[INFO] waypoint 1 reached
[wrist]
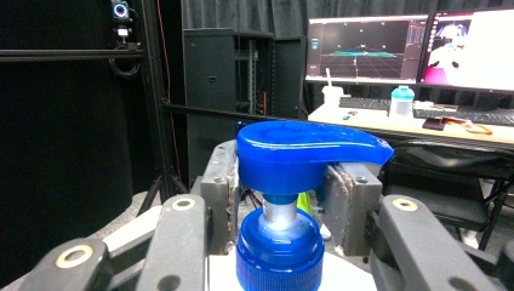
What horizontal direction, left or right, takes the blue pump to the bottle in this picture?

Right

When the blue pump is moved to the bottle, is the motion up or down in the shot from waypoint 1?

Up

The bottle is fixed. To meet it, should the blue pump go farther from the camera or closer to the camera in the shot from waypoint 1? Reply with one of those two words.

Farther

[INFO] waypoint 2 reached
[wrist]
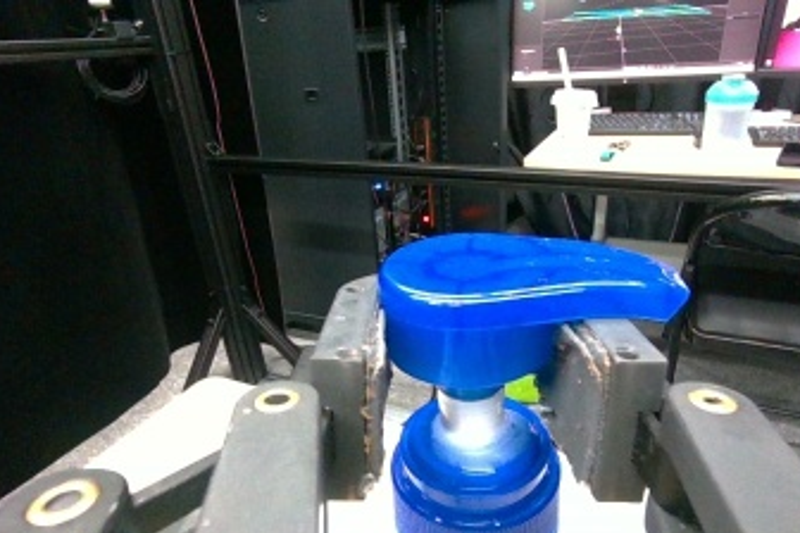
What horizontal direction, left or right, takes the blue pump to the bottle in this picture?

Right

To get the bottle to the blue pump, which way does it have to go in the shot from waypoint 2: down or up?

Down

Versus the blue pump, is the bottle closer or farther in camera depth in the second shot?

Farther

